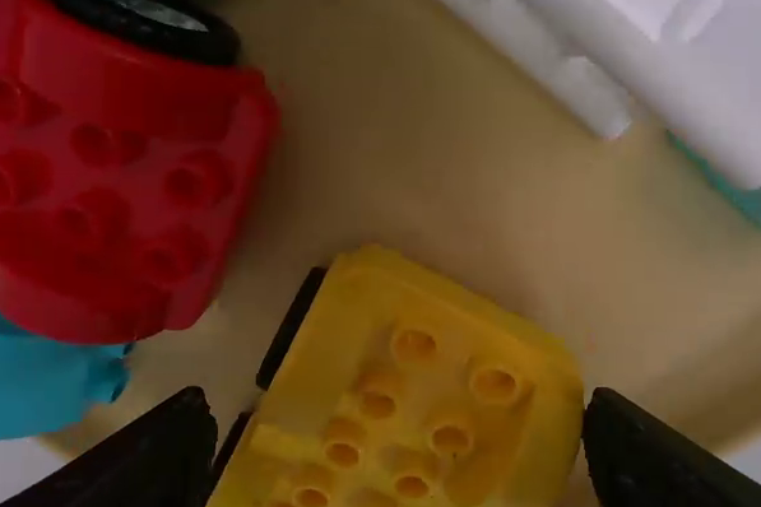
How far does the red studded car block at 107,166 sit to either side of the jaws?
Approximately 50 millimeters left.
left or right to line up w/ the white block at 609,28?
Confirmed: right.
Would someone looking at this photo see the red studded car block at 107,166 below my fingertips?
No.
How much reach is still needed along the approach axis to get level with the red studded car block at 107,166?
Estimated 13 millimeters.
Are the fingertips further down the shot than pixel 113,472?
No.
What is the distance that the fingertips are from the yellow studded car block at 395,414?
Estimated at 3 millimeters.
